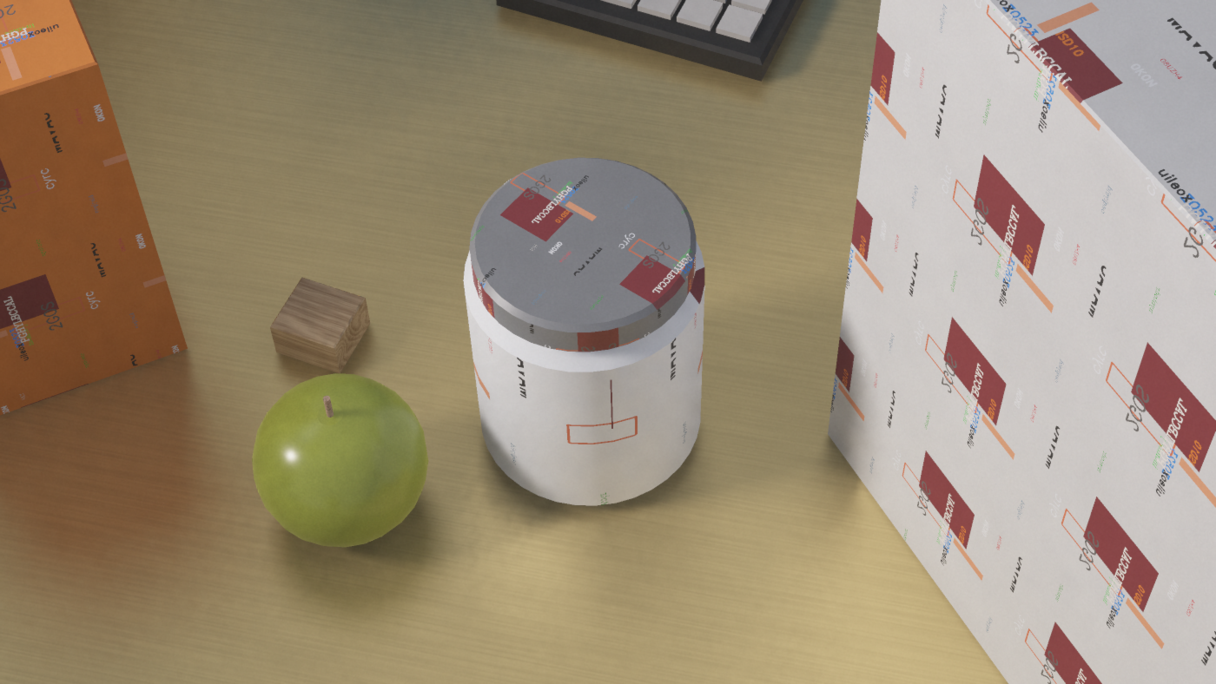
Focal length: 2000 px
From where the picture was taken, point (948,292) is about 632mm away.
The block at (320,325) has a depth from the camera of 794mm.
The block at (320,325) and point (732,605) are 199mm apart.
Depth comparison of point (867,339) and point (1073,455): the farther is point (867,339).
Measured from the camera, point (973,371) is 638mm away.
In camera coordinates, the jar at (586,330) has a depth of 674mm.
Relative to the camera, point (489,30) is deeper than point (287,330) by 124mm.
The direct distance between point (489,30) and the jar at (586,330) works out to 283mm.
